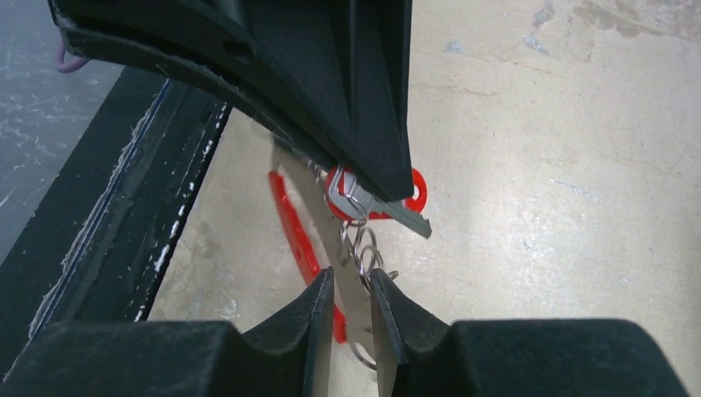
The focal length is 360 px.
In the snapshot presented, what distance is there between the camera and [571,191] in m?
0.249

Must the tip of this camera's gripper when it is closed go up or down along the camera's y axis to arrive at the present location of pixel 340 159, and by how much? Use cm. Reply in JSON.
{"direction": "up", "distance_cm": 4.2}

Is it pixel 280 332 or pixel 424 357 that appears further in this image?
pixel 280 332

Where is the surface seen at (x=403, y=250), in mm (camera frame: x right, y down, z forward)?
(31, 31, 238)

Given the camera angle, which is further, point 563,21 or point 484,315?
point 563,21

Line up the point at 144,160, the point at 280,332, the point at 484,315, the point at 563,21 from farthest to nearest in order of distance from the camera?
the point at 563,21, the point at 144,160, the point at 484,315, the point at 280,332

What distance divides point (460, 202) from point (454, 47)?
153 mm

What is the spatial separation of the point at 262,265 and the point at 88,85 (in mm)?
243

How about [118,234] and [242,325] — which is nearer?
[242,325]

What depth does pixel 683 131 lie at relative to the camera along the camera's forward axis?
0.865 ft

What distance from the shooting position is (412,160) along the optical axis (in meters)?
0.268

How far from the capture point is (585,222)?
0.238m

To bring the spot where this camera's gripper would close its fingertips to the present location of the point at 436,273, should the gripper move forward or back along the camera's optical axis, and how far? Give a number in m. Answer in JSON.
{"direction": "forward", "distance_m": 0.082}

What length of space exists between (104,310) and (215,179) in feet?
0.369

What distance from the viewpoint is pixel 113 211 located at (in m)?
0.261

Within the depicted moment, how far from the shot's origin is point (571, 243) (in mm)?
232

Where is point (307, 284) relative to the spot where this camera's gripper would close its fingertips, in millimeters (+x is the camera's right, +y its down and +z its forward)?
(-30, 26, 83)

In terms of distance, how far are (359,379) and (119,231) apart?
196 millimetres

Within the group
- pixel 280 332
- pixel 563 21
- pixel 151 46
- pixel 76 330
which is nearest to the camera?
pixel 76 330

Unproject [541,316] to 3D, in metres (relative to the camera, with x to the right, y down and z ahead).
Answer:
(0.111, 0.068, 0.214)

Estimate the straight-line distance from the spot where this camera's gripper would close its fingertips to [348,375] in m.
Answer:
0.094

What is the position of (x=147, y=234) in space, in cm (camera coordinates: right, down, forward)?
(-14.9, 2.2, 25.3)

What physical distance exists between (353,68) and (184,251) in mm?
194

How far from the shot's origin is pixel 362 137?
12.7 centimetres

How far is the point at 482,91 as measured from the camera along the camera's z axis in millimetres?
293

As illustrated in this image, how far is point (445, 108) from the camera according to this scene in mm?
288

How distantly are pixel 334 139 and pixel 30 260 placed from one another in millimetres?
260
